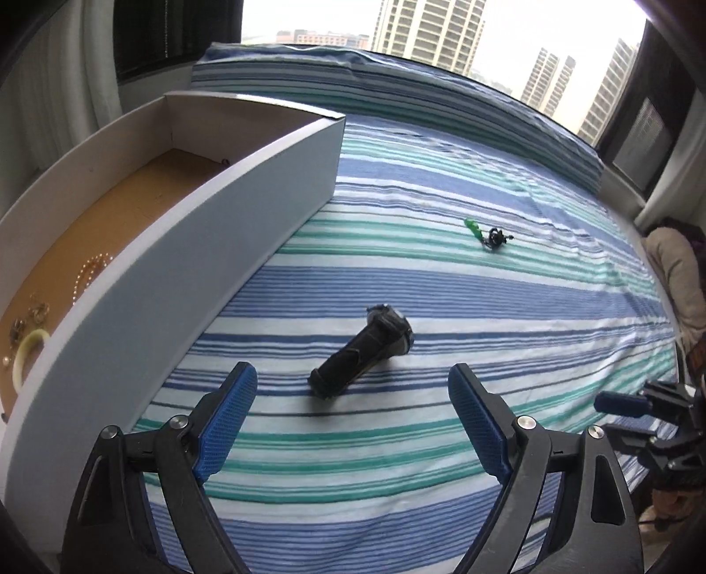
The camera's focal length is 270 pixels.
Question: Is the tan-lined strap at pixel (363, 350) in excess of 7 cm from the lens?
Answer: Yes.

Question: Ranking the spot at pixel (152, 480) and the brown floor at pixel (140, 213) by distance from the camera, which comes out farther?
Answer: The brown floor at pixel (140, 213).

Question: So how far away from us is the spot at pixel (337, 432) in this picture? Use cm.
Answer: 16.4 cm.

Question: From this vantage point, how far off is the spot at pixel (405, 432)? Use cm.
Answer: 17.1 cm.

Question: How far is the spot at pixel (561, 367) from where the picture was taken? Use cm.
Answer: 21.8 cm.

